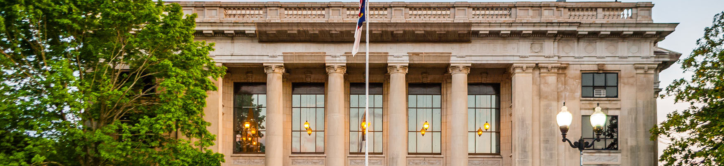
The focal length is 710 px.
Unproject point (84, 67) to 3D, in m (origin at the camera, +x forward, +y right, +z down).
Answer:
(28.37, -11.07, -0.61)

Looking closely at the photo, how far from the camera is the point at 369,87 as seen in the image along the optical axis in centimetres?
3787

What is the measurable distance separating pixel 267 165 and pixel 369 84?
730 centimetres

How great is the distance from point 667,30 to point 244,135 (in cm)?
2136

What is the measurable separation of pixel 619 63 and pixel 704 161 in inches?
270

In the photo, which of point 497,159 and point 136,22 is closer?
point 136,22

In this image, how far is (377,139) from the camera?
37.5 metres

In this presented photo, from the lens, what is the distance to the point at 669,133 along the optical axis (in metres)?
30.3

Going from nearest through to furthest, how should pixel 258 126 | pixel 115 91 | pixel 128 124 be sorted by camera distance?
pixel 115 91
pixel 128 124
pixel 258 126

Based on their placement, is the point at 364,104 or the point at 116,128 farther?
the point at 364,104

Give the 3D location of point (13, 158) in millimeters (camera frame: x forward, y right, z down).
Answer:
(24918, -12199, 2655)

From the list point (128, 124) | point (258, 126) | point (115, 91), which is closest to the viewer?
point (115, 91)

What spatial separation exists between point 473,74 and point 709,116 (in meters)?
12.0

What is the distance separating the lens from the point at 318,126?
3748 cm

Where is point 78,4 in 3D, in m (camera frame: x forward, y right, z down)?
(26.77, -10.66, -2.96)

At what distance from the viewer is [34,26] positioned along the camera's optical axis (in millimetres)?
26742

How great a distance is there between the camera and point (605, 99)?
34031 mm

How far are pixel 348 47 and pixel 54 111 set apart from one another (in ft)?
44.9

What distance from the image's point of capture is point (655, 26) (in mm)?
33060

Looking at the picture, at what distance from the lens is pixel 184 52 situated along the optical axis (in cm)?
2813

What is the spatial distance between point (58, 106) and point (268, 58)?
10.8 metres

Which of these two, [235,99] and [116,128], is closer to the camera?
[116,128]

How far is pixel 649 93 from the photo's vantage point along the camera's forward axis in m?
33.8
